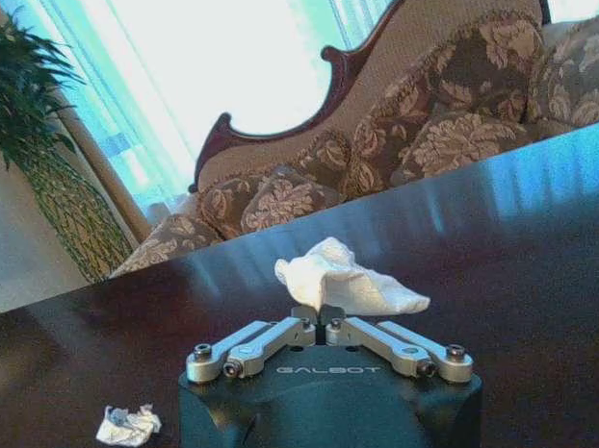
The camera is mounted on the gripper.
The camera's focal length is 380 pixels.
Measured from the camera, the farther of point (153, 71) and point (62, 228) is point (153, 71).
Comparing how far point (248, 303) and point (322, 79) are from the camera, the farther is point (322, 79).
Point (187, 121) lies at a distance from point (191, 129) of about 5 cm.
